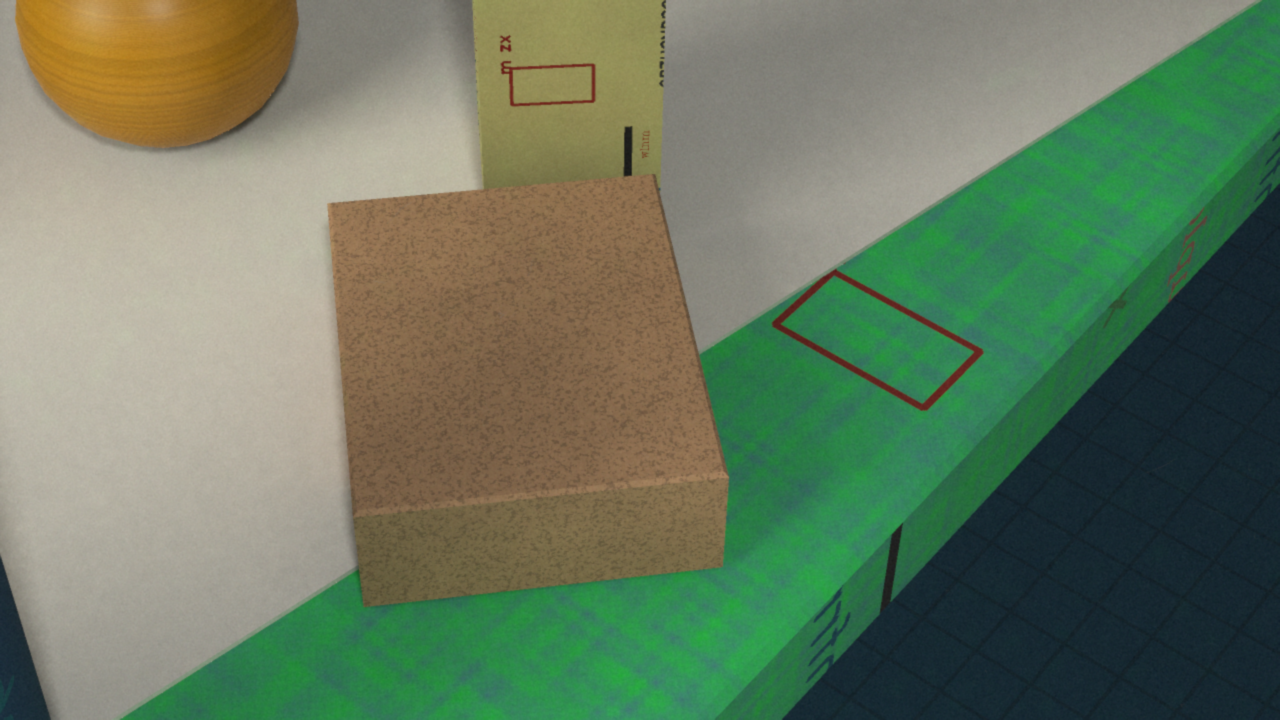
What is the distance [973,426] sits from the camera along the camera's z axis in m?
0.43

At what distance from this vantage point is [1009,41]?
0.51 metres

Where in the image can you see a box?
(521, 391)

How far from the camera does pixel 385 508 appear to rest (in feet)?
1.23

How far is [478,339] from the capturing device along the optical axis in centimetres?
40.5

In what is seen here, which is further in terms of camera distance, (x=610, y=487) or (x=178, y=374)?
(x=178, y=374)

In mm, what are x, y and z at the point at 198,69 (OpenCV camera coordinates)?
(-91, -60, 450)

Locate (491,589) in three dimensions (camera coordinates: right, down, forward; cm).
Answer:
(-2.7, 4.2, 39.5)

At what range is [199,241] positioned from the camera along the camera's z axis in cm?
46.1

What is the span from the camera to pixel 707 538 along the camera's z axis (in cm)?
39.4

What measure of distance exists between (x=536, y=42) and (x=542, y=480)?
9.3 cm

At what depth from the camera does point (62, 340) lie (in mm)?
440

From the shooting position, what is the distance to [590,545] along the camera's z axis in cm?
39.1

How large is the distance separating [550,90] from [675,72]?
0.08 metres

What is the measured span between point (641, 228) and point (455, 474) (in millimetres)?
72

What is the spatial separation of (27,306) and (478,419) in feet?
0.37

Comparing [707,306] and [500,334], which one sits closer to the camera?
[500,334]

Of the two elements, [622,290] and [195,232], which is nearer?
[622,290]
